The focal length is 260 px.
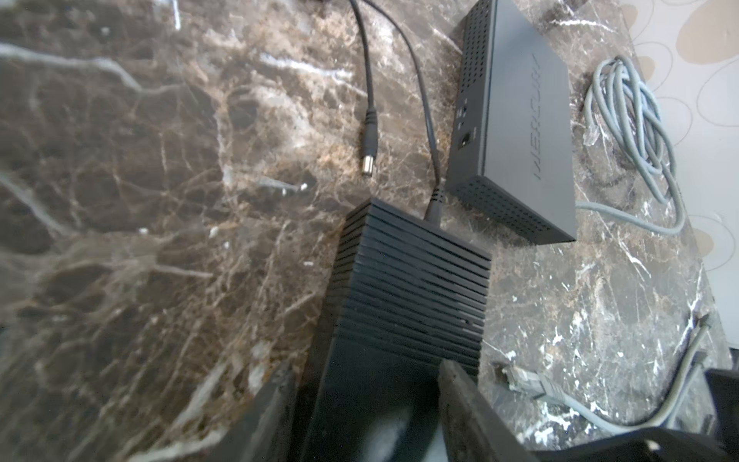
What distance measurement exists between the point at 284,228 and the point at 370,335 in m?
0.05

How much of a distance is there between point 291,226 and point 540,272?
187mm

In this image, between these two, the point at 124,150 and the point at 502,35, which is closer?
the point at 124,150

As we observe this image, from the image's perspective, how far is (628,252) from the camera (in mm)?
289

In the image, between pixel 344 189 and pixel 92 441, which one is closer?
pixel 92 441

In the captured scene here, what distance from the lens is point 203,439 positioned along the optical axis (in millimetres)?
85

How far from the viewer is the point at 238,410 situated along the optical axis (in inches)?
3.56

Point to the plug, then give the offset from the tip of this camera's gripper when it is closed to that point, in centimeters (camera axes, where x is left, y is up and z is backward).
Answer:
[366, 158], offset (-0.1, 8.5, -3.8)

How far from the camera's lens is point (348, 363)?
0.08 m

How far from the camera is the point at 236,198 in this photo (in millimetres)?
103

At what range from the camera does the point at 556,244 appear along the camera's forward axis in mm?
216

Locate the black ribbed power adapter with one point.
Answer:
[412, 287]

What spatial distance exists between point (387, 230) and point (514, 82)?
15.7 cm

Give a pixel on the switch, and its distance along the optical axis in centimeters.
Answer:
(520, 112), 17.5 centimeters

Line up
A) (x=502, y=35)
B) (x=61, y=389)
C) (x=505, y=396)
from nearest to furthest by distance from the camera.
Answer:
(x=61, y=389) → (x=505, y=396) → (x=502, y=35)

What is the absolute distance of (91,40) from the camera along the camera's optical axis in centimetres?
8.9

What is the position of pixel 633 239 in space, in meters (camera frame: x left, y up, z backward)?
(-0.313, -0.010, -0.303)

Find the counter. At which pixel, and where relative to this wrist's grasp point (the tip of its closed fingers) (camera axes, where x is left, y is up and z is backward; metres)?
[139, 201], offset (0.076, 0.060, 0.006)

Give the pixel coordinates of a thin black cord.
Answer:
(366,59)

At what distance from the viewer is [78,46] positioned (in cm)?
8.7

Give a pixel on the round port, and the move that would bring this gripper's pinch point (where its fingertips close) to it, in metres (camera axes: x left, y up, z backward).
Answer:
[464, 141], offset (-0.062, 0.103, -0.067)

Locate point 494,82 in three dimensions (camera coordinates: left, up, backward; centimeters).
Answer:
(-8.2, 8.8, -16.5)

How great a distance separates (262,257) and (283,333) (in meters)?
0.03
